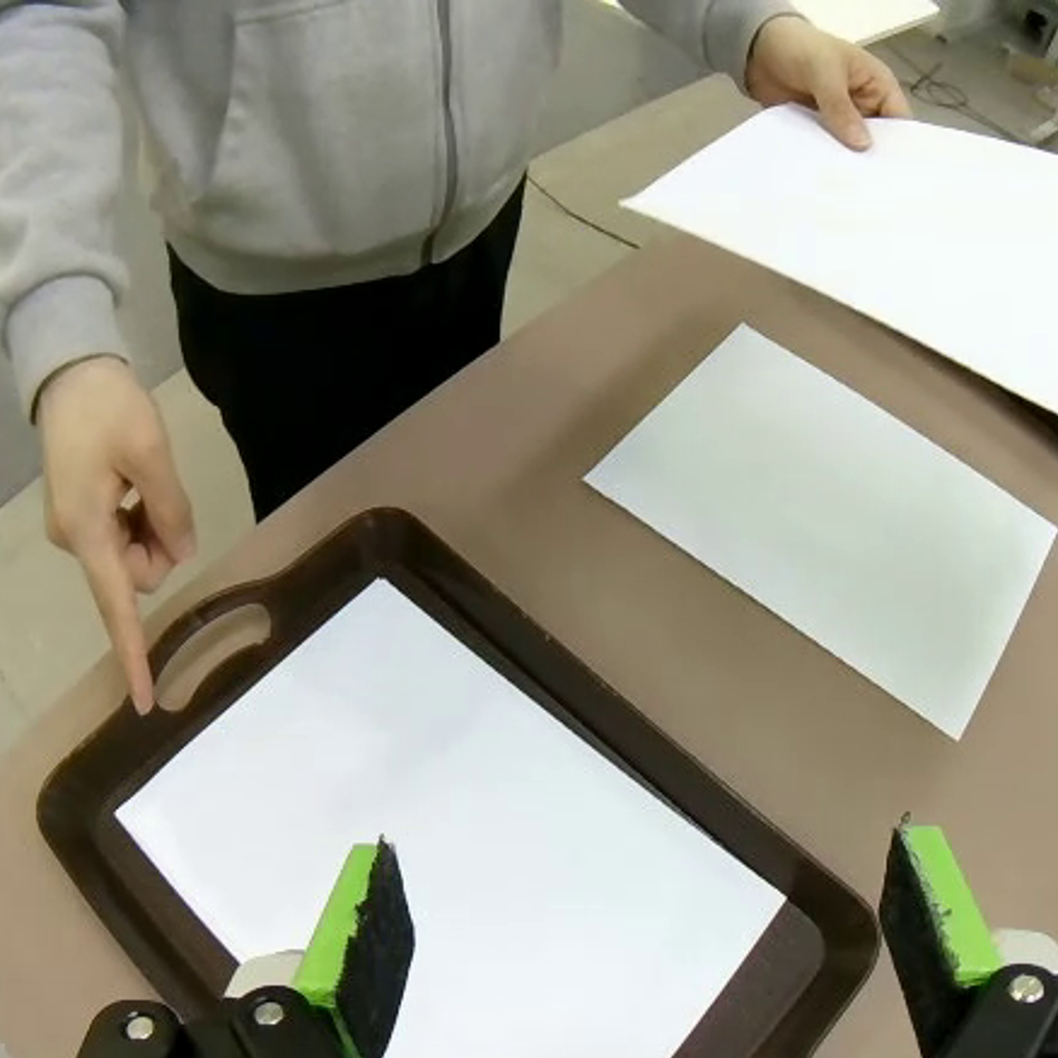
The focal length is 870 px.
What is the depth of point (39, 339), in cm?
34.4
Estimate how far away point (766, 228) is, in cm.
41.5
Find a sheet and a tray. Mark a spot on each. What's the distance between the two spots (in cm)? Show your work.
Sheet: at (861, 532), depth ≈ 58.1 cm
Tray: at (798, 979), depth ≈ 42.7 cm
Offset in the image plane ≈ 25.7 cm
Depth offset = 58.1 - 42.7 = 15.4 cm
Total distance = √(offset in the image plane² + depth offset²) = √(25.7² + 15.4²) = 30.0 cm
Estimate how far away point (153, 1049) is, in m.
0.080
